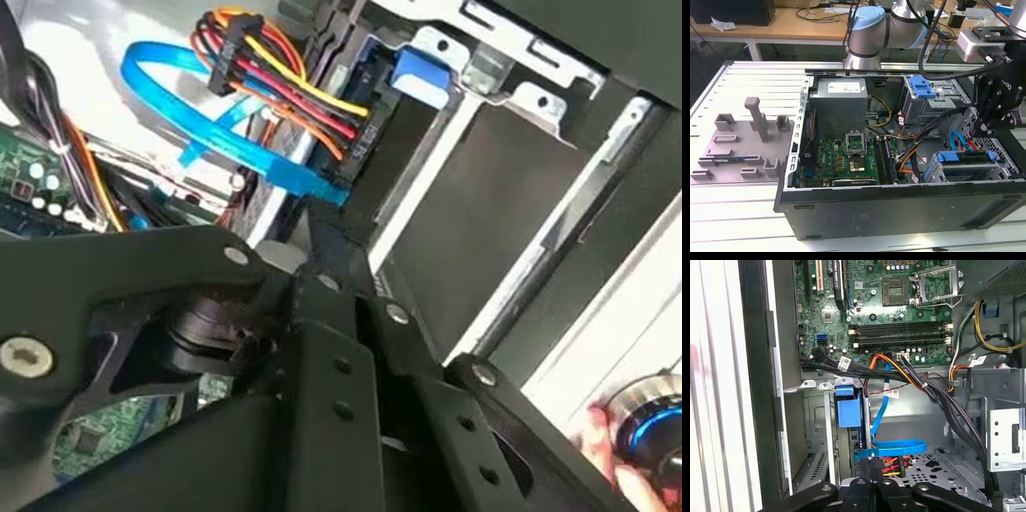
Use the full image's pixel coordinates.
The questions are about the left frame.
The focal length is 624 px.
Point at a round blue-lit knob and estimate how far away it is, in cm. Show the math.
Location: (666, 429)
Edges: (647, 376), (679, 489)
Size in pixels = √((679 − 647)² + (489 − 376)²) = 117 px
Real size ≈ 7.6 cm
Distance = focal length × real size / size in pixels = 624 × 7.6 / 117 = 40.5 cm
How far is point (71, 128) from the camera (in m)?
0.27
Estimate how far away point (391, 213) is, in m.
0.20
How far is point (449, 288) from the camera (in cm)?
27.9
